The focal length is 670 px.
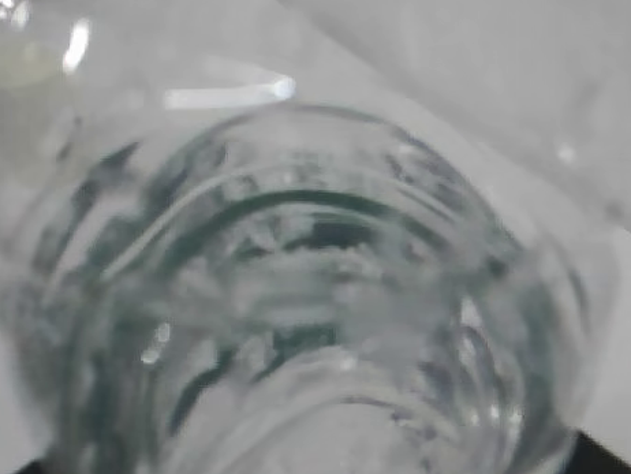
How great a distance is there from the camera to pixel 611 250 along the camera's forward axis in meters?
0.469

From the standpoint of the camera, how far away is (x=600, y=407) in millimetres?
369

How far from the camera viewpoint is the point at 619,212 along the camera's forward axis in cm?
48.1

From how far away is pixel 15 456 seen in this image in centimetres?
33.1

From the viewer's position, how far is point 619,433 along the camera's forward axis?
356mm
